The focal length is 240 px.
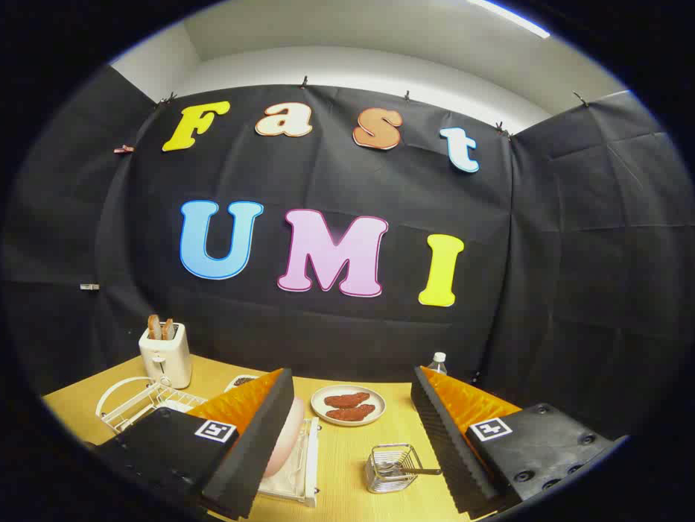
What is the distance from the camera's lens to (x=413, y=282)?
0.815 m

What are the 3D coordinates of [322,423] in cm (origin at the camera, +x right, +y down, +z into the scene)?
(-6.7, 44.6, 46.2)

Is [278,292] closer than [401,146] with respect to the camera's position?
Yes

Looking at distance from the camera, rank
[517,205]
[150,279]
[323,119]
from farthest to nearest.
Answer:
[517,205], [323,119], [150,279]

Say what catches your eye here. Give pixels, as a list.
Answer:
- small bowl [241, 381]
- spoon [419, 470]
- white wire rack [133, 406]
- small wire basket [388, 469]
- pink plate [288, 440]
- water bottle [438, 362]

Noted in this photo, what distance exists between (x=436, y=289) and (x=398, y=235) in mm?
261

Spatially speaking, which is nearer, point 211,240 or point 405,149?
point 211,240

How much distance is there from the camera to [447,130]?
34.75 inches

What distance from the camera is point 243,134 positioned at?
30.11 inches

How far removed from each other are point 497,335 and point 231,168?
4.285 feet

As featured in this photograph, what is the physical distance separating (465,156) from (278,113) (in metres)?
0.817

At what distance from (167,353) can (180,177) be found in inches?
28.38

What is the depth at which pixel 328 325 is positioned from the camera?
0.764m

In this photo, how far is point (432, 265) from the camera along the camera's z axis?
83.2 centimetres

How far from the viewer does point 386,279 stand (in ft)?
2.628

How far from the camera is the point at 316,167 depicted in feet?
2.596

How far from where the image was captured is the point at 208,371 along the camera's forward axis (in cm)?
59.7

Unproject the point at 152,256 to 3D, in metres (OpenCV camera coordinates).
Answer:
(-0.732, -0.033, 0.696)
